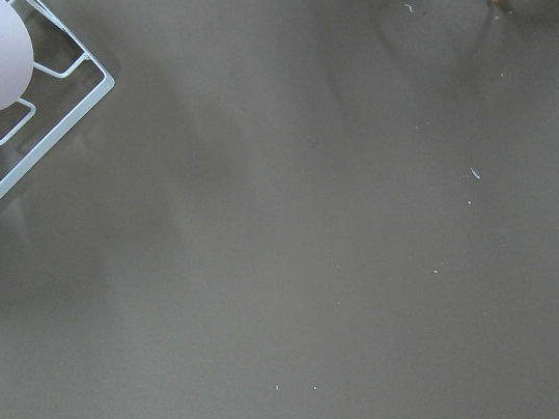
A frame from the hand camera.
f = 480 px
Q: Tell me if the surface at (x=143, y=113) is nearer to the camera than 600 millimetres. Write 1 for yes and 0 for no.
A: 1
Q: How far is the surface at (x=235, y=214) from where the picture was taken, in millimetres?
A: 351 millimetres
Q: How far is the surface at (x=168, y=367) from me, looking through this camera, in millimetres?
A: 347 millimetres
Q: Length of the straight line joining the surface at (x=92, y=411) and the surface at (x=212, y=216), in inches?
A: 6.6 inches
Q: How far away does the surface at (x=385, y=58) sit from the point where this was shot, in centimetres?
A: 34.9 centimetres
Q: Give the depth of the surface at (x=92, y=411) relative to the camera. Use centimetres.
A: 35.0 centimetres
